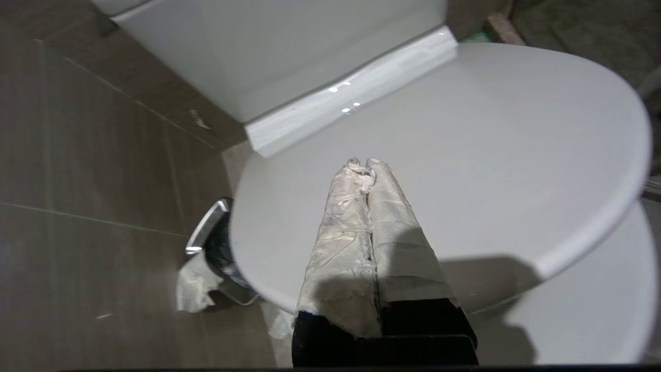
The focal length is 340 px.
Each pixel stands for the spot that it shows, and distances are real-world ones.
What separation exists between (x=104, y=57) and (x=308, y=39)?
47.0cm

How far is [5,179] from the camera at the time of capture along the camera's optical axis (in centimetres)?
44.7

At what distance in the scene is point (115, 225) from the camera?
596 millimetres

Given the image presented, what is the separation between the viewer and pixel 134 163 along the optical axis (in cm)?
70.3

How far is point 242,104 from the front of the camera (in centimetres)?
55.1

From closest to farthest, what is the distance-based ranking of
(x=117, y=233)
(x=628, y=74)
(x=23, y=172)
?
(x=23, y=172), (x=117, y=233), (x=628, y=74)

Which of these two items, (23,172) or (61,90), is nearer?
(23,172)

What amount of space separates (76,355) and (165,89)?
1.916ft

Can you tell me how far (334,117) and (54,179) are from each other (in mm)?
451

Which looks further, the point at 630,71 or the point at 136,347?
the point at 630,71

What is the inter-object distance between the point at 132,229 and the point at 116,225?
3.6cm

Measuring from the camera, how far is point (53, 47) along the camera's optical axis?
0.611m

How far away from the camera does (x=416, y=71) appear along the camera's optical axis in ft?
1.752

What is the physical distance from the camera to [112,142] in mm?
669

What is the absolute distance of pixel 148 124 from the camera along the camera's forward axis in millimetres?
803

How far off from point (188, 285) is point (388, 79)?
1.829 ft

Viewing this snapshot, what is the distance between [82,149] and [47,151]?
0.069m

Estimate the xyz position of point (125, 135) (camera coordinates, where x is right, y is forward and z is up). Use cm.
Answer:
(-44.0, 71.3, 12.6)

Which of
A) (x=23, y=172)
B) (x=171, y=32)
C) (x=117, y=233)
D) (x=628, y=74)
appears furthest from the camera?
(x=628, y=74)

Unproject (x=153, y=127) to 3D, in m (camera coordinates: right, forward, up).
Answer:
(-0.436, 0.815, 0.161)

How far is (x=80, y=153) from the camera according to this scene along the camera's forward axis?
0.582m

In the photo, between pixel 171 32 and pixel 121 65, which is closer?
pixel 171 32

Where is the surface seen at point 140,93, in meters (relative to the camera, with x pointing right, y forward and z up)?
(-0.448, 0.782, 0.235)
